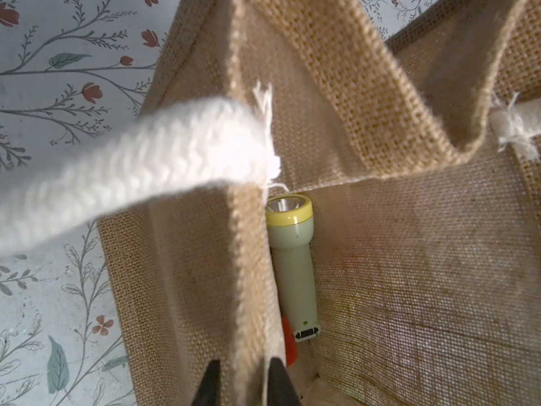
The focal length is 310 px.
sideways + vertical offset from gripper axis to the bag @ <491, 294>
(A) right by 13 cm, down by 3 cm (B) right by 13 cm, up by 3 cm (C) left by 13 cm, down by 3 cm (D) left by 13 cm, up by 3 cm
(A) right by 13 cm, down by 3 cm
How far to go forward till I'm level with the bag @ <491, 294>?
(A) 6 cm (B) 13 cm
(A) 6 cm
